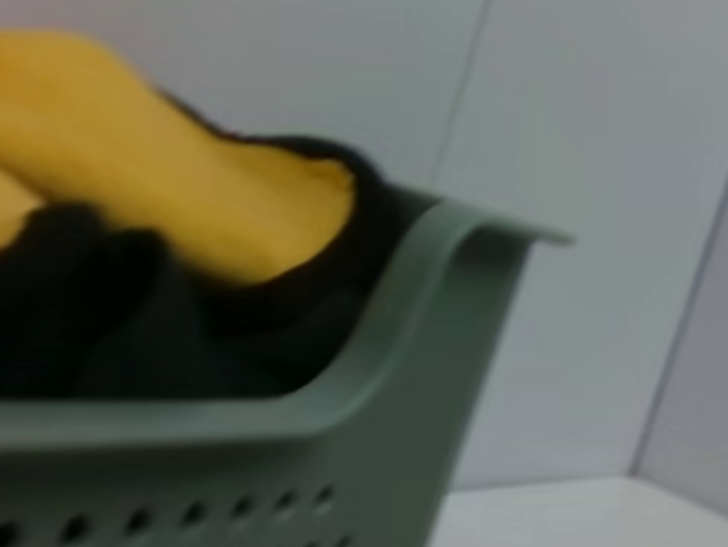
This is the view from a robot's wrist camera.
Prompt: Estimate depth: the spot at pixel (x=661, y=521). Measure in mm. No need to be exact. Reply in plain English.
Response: It's 804 mm away.

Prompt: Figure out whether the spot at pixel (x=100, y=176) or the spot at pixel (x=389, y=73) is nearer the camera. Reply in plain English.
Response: That's the spot at pixel (x=100, y=176).

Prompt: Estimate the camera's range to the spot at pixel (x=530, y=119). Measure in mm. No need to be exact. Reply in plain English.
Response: That's 661 mm.

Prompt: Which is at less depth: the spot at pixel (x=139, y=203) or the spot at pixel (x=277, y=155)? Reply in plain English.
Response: Pretty sure it's the spot at pixel (x=139, y=203).

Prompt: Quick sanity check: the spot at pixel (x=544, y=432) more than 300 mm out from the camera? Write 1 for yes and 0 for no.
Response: 1

